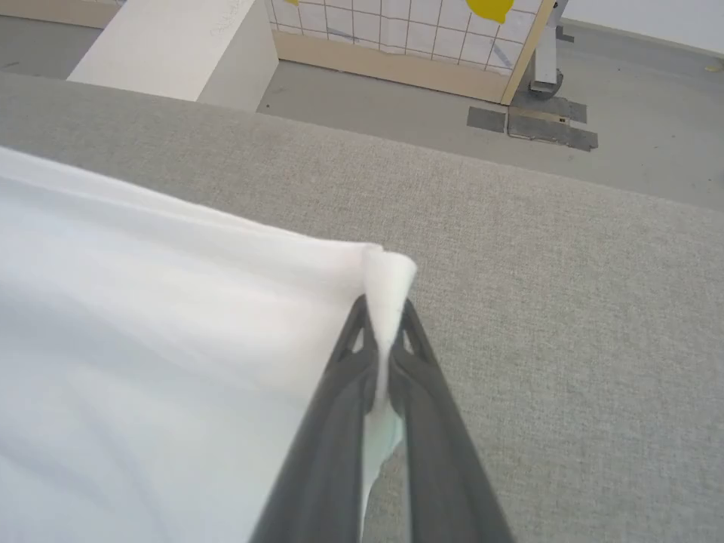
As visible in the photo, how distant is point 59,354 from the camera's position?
0.555 feet

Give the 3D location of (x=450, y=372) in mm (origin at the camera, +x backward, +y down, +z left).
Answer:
(-184, 50, -44)

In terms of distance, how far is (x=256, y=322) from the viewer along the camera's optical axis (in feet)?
0.54

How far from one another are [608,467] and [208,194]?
256 mm

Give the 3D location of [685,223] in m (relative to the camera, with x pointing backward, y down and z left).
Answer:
(-0.233, -0.031, -0.210)

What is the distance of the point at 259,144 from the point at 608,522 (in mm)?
281

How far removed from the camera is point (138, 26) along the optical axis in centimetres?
61.4

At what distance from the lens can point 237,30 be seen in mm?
601

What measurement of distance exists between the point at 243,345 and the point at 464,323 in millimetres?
110

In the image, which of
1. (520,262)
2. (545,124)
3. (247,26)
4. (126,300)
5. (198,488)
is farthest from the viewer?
(545,124)

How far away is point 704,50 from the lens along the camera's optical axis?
69.3cm

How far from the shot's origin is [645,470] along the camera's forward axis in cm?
16.7

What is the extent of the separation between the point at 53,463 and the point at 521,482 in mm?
203

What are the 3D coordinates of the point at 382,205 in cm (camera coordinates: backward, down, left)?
(-22.8, -4.1, -1.3)

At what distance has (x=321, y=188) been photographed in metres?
0.23

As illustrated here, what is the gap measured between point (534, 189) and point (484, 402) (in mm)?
145

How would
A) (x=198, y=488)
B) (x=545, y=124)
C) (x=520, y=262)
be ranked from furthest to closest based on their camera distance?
(x=545, y=124)
(x=520, y=262)
(x=198, y=488)

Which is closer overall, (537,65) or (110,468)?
(110,468)

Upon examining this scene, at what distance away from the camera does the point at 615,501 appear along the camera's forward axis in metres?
0.16

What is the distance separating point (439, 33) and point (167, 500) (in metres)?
0.72

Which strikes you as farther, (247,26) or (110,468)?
(247,26)

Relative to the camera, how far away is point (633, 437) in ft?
0.57
